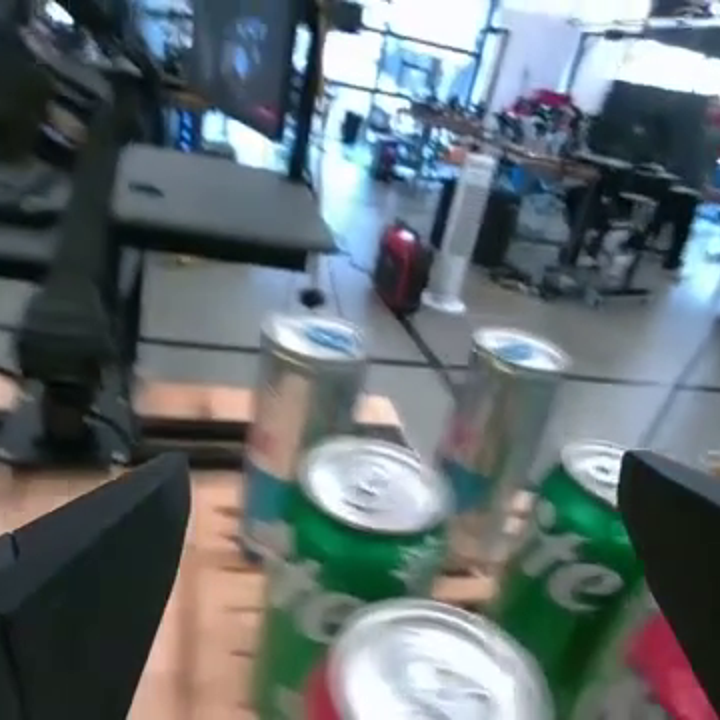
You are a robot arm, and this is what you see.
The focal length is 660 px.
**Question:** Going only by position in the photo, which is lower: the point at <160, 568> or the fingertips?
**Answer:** the point at <160, 568>

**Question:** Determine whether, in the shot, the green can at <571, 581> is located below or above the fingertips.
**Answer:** below

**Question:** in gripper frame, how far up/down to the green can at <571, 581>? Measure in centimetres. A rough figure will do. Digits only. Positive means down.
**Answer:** 12

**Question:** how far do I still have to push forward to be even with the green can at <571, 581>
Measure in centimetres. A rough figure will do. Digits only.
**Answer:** 13

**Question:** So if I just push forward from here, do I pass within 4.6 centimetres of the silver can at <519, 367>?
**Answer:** no

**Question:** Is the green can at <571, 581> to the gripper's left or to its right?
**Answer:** right

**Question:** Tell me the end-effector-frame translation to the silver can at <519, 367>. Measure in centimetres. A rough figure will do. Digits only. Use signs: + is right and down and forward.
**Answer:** [8, 7, 22]

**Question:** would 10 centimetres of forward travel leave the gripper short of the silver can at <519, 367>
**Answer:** yes

